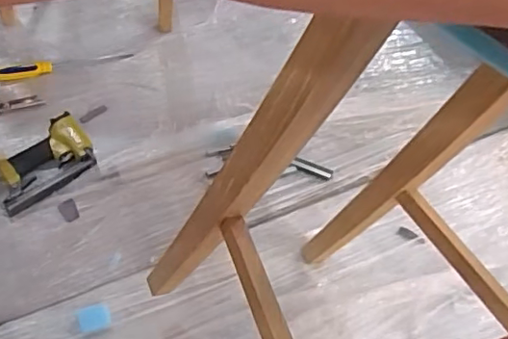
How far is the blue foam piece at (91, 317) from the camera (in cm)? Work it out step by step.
Edges: (77, 323), (110, 315)
Physical size ~ 5.3 cm
Size in the image = sqrt((110 - 77)**2 + (323 - 315)**2) = 34 px
Focal length ~ 560 px
Depth = focal length * physical size / size in the image = 560 * 5.3 / 34 = 87.3 cm
